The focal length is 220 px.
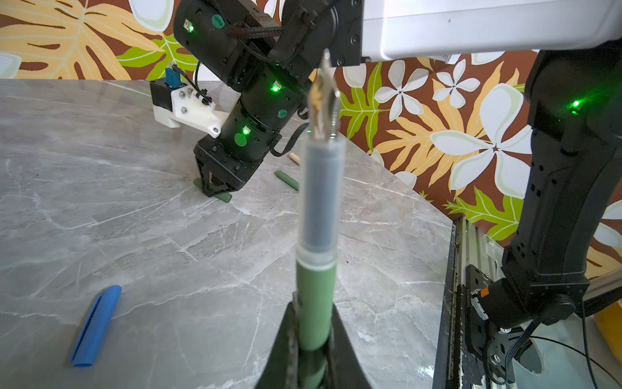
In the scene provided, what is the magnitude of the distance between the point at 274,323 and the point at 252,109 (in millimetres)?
221

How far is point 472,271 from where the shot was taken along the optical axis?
458 millimetres

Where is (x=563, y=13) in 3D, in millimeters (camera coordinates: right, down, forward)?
(171, -112, 147)

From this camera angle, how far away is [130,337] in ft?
0.64

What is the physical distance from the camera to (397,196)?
0.57m

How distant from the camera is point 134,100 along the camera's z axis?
40.7cm

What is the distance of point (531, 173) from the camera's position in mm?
253

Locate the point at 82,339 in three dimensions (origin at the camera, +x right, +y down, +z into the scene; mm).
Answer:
(-184, 112, 176)

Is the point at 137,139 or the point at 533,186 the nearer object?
the point at 533,186

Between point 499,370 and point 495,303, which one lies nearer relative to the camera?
point 499,370

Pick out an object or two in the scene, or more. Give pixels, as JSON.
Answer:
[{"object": "dark green pen", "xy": [316, 269]}]

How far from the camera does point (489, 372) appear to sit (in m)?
0.31

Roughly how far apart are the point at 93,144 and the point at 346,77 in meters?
0.63

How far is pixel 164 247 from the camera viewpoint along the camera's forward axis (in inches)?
10.06

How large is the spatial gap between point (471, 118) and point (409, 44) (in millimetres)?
507

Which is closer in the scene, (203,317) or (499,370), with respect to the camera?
(203,317)

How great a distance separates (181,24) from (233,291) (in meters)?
0.25

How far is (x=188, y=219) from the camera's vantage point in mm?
291
